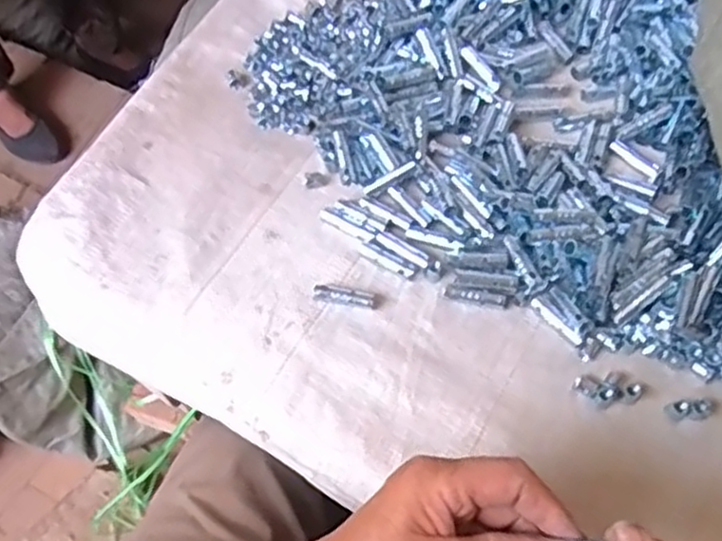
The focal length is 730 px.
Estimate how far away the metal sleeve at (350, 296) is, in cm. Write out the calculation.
Opposite edges: (313, 290), (379, 302)
True size ≈ 4.6 cm
Apparent size = √((379 − 313)² + (302 − 290)²) = 67 px
Depth = focal length × true size / apparent size = 730 × 4.6 / 67 = 50.1 cm
